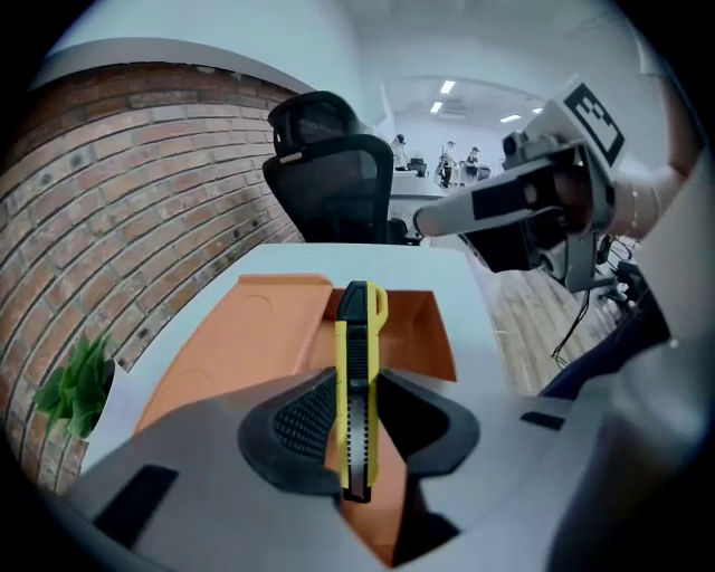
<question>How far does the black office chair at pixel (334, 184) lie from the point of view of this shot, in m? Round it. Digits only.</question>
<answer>0.46</answer>
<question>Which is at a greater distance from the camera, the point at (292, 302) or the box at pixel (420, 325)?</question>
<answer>box at pixel (420, 325)</answer>
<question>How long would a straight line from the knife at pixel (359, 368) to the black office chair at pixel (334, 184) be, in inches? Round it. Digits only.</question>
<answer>20</answer>
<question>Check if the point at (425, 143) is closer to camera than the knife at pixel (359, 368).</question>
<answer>nope</answer>
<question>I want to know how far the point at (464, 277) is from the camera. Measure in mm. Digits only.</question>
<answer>289</answer>
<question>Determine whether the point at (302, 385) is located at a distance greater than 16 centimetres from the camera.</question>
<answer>nope</answer>
